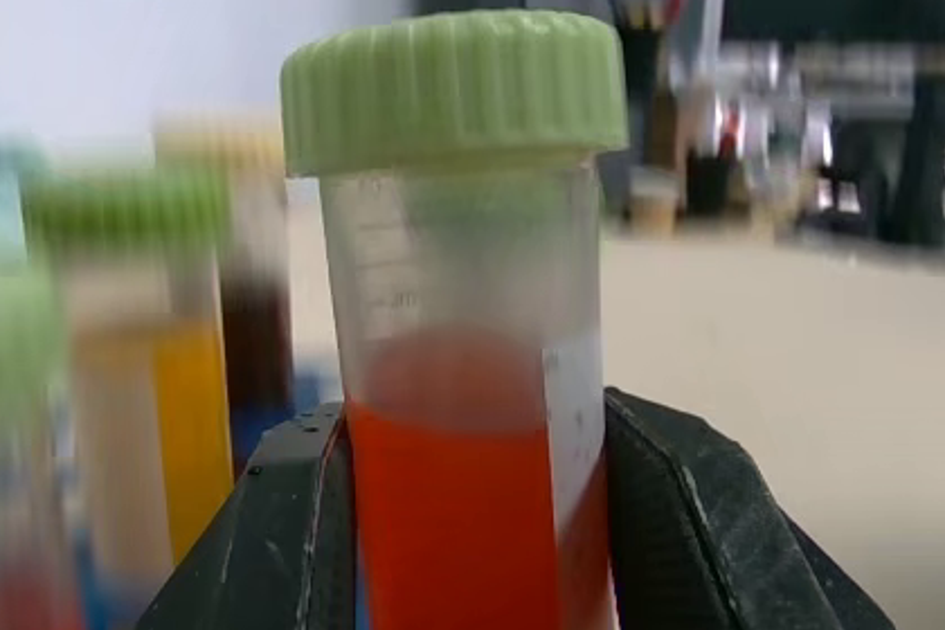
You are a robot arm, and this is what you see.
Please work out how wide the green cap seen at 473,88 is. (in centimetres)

1.2 centimetres.

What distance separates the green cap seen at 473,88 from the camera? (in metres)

0.072 metres.

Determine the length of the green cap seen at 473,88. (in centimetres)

3.1 centimetres.

